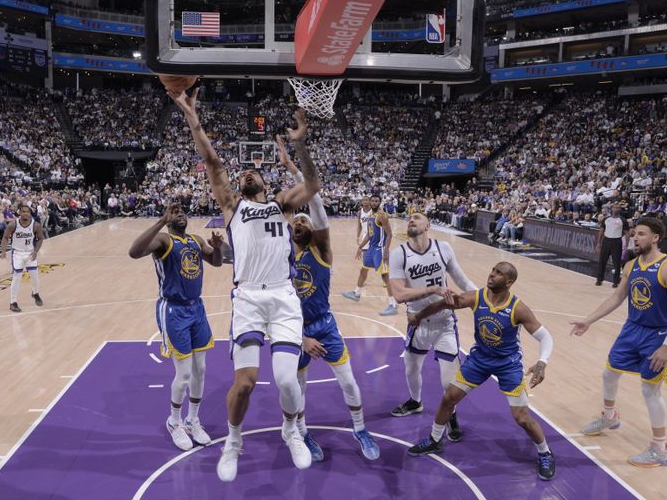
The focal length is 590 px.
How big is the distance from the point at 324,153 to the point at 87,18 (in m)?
17.7

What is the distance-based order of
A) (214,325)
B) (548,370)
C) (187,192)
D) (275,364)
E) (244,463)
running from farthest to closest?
1. (187,192)
2. (214,325)
3. (548,370)
4. (244,463)
5. (275,364)

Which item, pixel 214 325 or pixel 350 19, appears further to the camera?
pixel 214 325

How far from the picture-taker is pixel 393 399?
245 inches

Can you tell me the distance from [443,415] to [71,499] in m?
2.87

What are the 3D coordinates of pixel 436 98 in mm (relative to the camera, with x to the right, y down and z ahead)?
(7061, -10415, 41174)

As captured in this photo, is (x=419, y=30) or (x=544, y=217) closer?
(x=419, y=30)

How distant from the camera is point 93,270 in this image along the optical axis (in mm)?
14356

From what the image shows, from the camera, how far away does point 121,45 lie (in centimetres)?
4266

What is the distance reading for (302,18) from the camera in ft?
18.7

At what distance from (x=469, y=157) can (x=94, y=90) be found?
81.9 feet

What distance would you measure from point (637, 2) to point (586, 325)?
35853 millimetres

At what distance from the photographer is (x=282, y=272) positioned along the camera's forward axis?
164 inches

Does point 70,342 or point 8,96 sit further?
point 8,96

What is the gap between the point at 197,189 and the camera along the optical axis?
3121 cm

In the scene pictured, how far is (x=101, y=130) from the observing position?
119ft

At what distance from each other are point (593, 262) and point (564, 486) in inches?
516

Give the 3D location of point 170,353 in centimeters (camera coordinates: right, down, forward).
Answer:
(-138, 88, 496)

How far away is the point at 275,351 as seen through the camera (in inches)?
156

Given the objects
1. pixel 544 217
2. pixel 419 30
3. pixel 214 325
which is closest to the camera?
pixel 419 30

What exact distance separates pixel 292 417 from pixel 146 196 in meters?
27.7

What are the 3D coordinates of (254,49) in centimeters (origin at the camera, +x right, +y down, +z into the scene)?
(-79, -201, 594)

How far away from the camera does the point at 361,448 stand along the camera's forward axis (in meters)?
4.95
